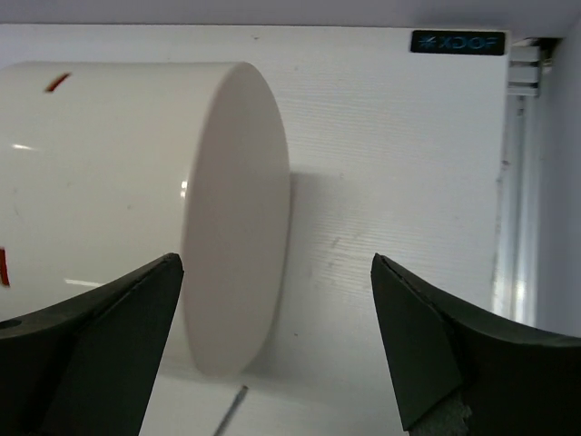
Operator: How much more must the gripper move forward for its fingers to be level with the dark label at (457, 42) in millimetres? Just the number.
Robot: 361
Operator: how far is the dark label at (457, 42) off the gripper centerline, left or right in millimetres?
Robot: right: 207
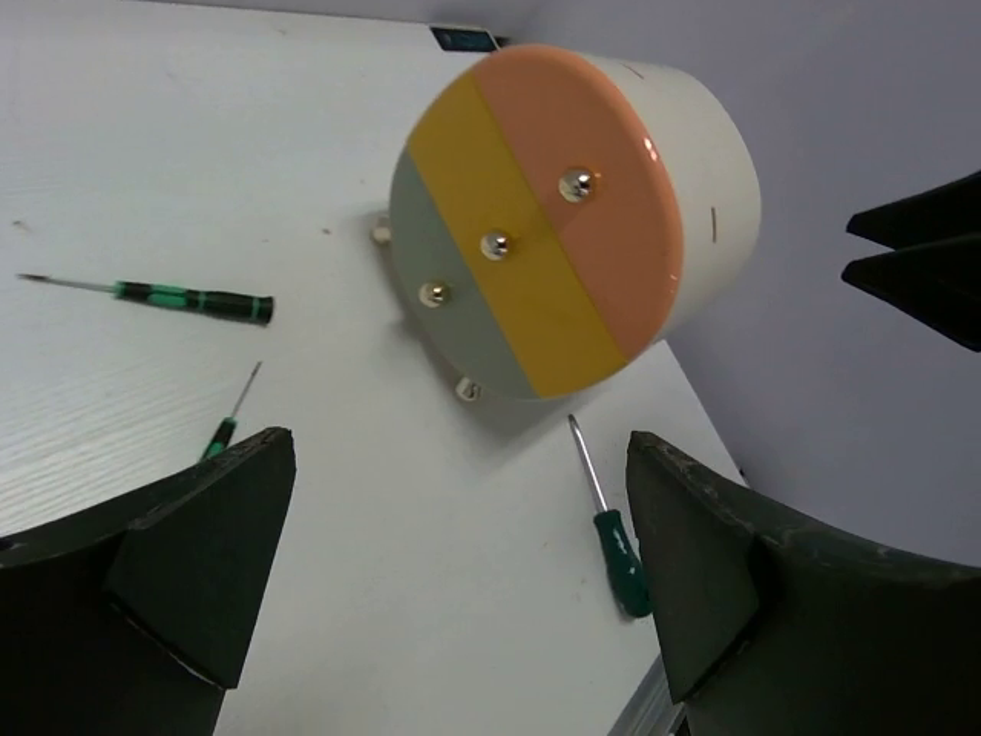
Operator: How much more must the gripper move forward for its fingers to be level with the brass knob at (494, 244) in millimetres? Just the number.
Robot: 247
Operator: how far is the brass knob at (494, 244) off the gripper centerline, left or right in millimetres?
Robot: right: 14
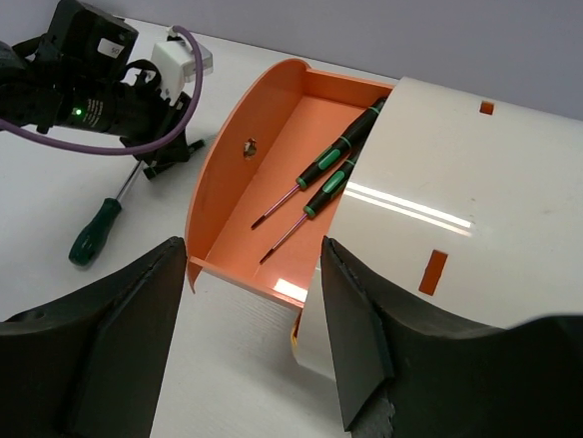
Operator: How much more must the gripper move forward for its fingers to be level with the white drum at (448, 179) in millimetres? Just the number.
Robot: 56
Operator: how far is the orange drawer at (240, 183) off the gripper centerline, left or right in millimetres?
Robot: left: 17
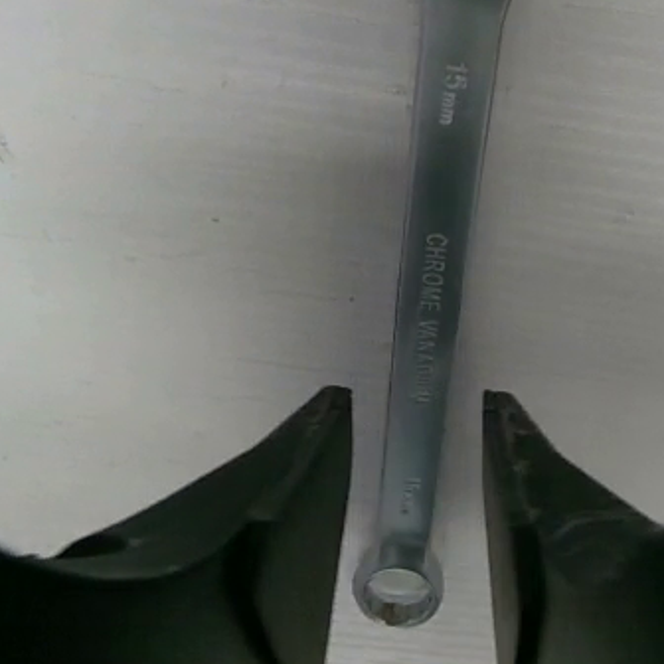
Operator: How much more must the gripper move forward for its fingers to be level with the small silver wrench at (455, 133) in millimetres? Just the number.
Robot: 29
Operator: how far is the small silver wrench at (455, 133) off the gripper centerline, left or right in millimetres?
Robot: right: 7
